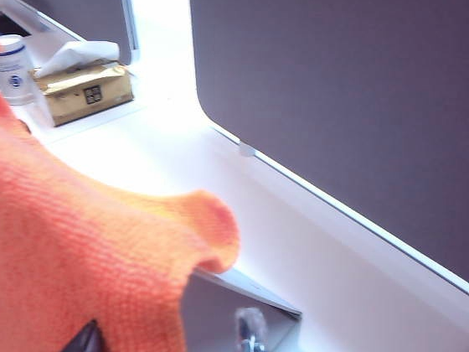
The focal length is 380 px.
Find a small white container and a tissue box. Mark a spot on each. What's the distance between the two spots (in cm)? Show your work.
Small white container: pixel (13, 69), depth ≈ 61.3 cm
Tissue box: pixel (85, 91), depth ≈ 57.2 cm
Offset in the image plane ≈ 13.3 cm
Depth offset = 61.3 - 57.2 = 4.1 cm
Distance = √(offset in the image plane² + depth offset²) = √(13.3² + 4.1²) = 13.9 cm
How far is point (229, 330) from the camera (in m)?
0.302
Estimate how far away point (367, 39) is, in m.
0.288
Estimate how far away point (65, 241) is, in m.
0.103
